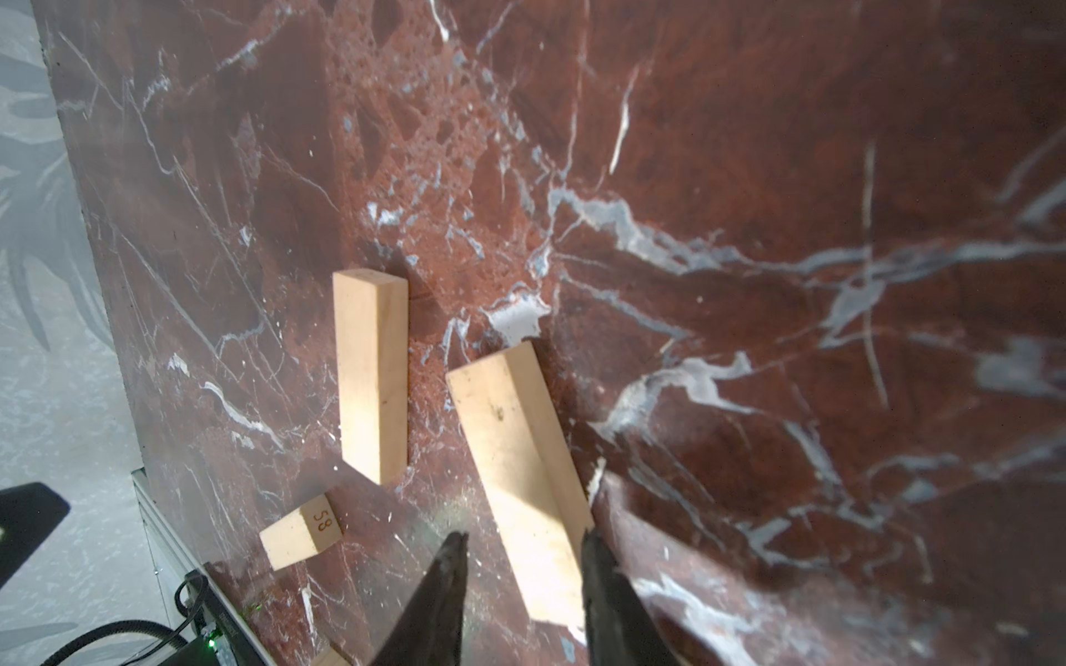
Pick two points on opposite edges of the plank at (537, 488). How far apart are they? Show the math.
Actual span: about 2.7 cm
Edges: (489, 505), (577, 475)
Span in the image = sqrt((577 - 489)^2 + (505 - 475)^2) = 93 px
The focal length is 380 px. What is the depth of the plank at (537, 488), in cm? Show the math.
Depth = focal length * actual span / span in the image = 380 * 2.7 / 93 = 11.0 cm
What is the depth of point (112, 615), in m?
0.557
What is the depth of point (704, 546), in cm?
9.5
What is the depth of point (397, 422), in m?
0.144
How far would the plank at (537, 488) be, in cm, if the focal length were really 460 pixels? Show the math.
Depth = focal length * actual span / span in the image = 460 * 2.7 / 93 = 13.4 cm
